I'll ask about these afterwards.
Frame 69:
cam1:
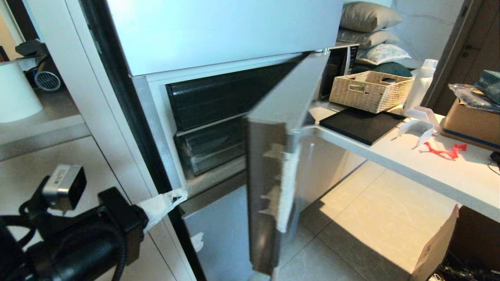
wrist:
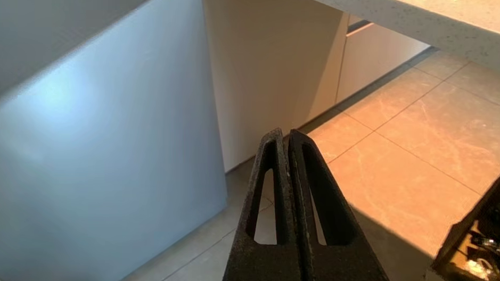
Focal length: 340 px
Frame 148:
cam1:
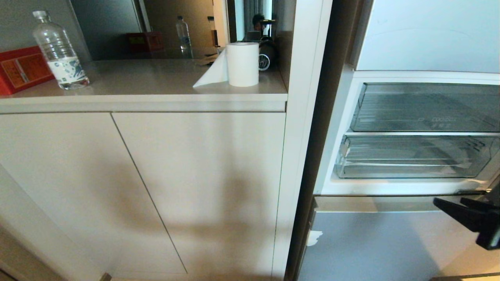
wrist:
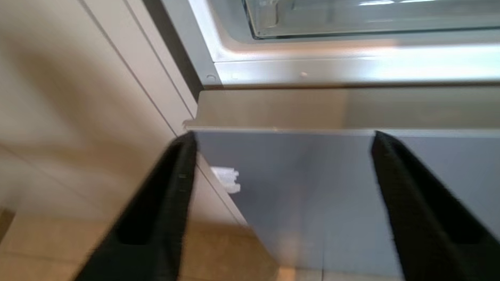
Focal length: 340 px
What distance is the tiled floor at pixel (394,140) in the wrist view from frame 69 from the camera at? approx. 1.425 meters
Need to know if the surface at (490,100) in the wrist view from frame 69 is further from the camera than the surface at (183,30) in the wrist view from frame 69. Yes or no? yes
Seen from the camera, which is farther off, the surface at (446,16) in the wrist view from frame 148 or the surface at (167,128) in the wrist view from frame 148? the surface at (167,128) in the wrist view from frame 148
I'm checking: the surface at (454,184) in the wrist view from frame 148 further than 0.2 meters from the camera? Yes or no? yes
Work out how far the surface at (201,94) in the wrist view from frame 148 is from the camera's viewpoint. approx. 0.430 meters
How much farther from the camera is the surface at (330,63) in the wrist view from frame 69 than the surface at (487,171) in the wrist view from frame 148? 0.896 meters
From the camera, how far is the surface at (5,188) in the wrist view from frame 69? approx. 0.651 meters
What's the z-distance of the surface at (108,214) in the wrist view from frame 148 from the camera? approx. 1.067 meters
